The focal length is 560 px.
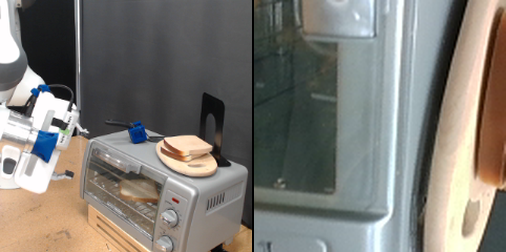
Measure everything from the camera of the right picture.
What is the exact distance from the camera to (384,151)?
0.221m

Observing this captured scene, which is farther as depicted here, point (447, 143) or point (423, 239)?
point (423, 239)

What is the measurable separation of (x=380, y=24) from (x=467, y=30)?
47 mm

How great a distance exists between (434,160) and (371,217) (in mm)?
36

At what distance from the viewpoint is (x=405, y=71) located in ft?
0.701

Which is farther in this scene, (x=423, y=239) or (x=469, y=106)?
(x=423, y=239)

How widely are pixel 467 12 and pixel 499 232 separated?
0.365 meters

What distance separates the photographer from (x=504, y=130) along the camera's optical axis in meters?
0.246

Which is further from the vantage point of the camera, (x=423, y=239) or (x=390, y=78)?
(x=423, y=239)

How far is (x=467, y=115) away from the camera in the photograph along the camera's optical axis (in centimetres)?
23.8

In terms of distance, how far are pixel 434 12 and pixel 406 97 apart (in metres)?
0.036

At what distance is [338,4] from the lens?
0.153m

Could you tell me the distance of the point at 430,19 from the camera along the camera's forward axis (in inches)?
8.79

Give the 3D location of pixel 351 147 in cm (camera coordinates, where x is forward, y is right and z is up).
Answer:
(22.2, -1.1, -0.8)

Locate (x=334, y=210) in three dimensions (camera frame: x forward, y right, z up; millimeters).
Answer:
(230, -18, -34)

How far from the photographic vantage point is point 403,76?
0.702 ft

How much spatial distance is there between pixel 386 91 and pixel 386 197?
0.146 feet

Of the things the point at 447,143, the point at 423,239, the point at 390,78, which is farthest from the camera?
the point at 423,239

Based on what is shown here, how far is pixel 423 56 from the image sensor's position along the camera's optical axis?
0.224 meters

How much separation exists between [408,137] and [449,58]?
4.6 centimetres

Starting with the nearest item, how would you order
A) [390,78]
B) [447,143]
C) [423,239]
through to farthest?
[390,78] → [447,143] → [423,239]

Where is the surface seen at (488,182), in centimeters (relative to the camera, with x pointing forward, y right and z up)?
(26.4, 5.0, -2.6)

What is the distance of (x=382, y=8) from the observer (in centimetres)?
20.2
